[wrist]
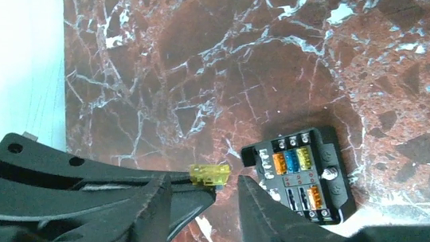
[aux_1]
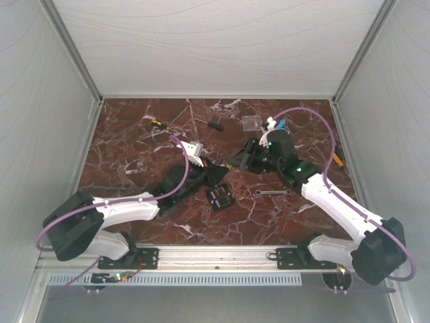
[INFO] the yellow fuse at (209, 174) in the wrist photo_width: 11 millimeters
